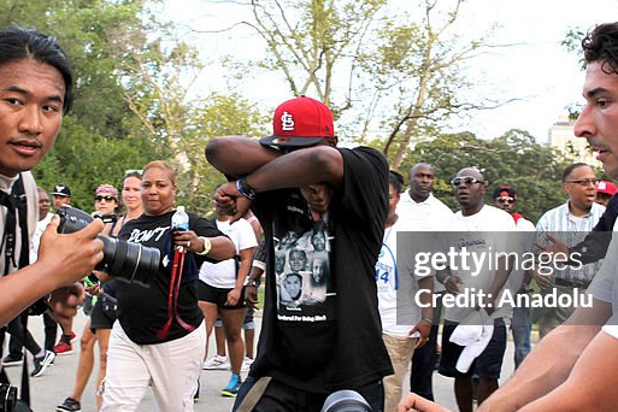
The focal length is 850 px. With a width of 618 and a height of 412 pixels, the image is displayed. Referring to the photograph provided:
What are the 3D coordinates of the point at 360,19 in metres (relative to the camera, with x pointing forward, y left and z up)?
(27.95, -1.71, 6.17)

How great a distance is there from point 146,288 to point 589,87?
156 inches

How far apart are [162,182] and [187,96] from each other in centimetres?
2478

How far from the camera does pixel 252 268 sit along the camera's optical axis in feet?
28.1

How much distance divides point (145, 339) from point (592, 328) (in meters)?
3.64

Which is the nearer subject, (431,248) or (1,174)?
(1,174)

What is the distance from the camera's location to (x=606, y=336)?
172cm

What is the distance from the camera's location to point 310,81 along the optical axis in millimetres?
28660

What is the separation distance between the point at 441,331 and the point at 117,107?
108ft

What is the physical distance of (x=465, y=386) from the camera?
23.3ft

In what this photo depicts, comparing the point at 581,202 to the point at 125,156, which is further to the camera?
the point at 125,156

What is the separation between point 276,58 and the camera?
29.0 meters

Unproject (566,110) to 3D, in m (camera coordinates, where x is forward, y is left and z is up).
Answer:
(23.38, -7.01, 2.63)

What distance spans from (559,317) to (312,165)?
155 inches

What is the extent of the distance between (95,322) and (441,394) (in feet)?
11.7

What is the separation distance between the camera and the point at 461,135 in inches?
1115

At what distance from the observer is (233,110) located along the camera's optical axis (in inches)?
1103

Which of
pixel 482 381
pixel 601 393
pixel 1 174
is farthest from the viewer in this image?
pixel 482 381

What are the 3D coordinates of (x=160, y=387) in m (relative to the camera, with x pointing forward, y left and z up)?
(5.52, 0.95, -1.15)

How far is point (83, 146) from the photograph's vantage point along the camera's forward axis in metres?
33.5

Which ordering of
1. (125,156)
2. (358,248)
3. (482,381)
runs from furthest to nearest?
(125,156), (482,381), (358,248)

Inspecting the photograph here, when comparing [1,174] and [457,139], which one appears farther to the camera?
[457,139]

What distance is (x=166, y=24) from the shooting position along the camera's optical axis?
3277 cm
